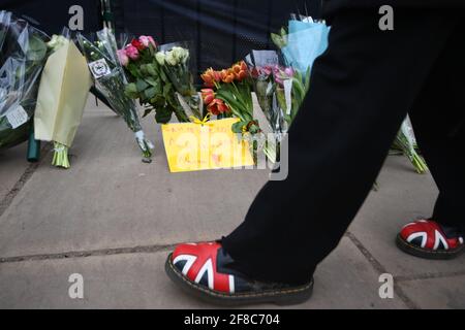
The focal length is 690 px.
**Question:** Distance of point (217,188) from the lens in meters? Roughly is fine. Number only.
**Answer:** 1.9

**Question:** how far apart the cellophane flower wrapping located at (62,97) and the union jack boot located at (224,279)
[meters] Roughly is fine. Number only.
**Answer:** 1.0

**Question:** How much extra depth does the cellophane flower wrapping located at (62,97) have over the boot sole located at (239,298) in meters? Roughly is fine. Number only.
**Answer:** 0.7

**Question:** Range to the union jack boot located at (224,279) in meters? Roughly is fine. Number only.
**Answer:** 1.4

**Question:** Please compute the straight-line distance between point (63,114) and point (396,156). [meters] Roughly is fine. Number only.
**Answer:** 1.1

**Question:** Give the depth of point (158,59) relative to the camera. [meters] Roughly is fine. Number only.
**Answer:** 2.1

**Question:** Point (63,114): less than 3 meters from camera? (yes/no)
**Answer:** yes

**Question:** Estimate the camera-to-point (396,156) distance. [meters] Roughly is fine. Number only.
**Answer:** 2.3

